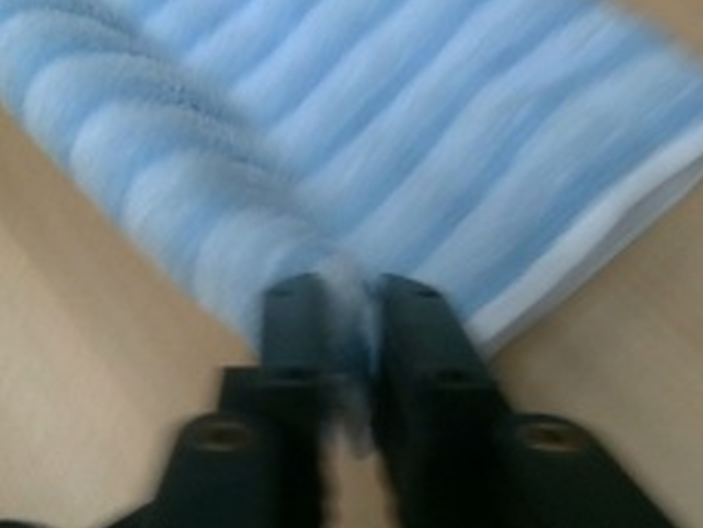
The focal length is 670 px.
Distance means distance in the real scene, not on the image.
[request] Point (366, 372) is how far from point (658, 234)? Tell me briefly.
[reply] Estimated: 10.2 cm.
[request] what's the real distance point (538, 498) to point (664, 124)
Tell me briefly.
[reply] Straight line: 13.7 cm.
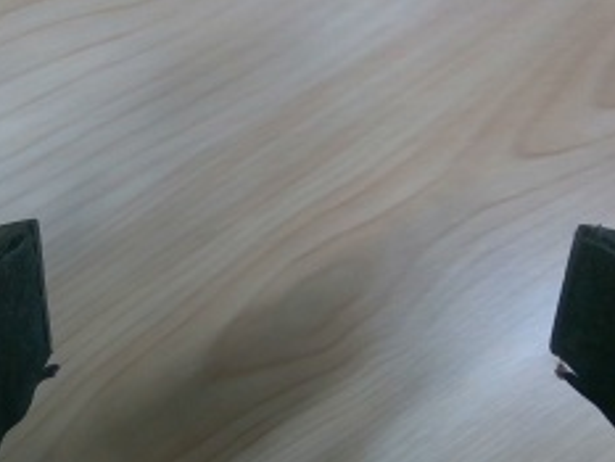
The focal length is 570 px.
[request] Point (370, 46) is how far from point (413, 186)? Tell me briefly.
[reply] Estimated: 4.1 cm.
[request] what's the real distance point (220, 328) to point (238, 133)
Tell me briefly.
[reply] Straight line: 5.1 cm.
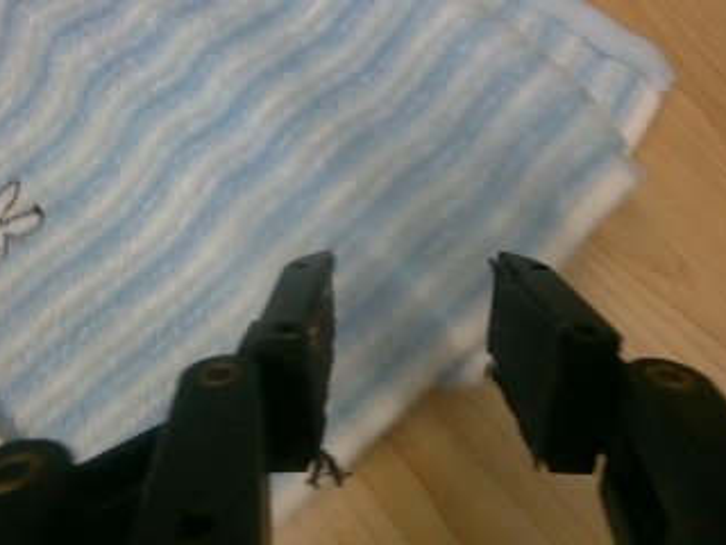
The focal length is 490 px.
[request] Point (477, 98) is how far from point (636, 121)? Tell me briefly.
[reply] Estimated: 5.8 cm.
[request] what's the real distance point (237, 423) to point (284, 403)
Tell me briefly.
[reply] Straight line: 1.4 cm.
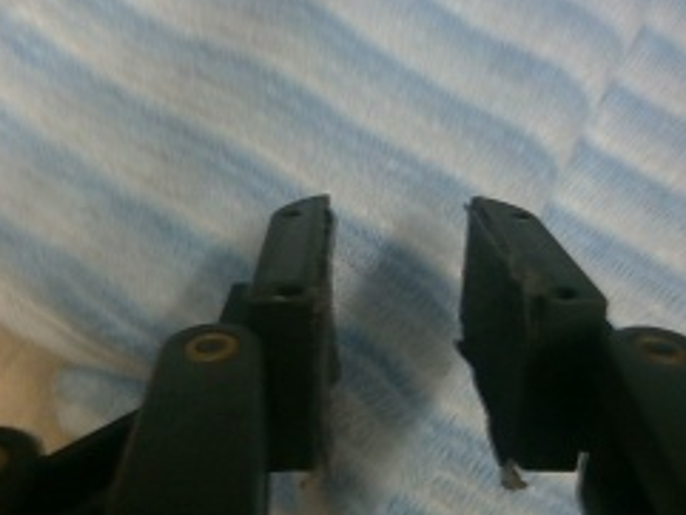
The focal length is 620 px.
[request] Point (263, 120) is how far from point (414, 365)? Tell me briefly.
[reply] Estimated: 6.8 cm.
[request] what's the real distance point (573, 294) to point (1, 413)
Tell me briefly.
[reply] Straight line: 11.9 cm.
